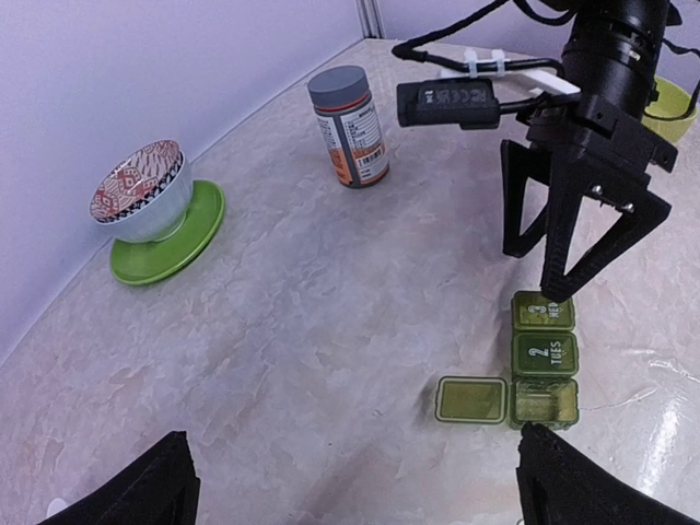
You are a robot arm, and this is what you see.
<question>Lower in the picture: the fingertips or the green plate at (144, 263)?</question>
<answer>The fingertips are lower in the picture.</answer>
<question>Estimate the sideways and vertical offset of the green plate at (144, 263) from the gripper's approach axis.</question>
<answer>The gripper should go 21.9 cm to the left and 7.6 cm down.</answer>
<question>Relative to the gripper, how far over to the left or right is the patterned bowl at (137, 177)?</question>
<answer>24.9 cm to the left.</answer>
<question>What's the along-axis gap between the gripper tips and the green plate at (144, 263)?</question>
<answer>27.2 cm more.</answer>
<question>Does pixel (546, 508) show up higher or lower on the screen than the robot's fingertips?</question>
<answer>In the picture, pixel (546, 508) appears lower than the robot's fingertips.</answer>
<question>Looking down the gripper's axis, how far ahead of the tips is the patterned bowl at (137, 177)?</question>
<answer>Roughly 33.9 cm.</answer>
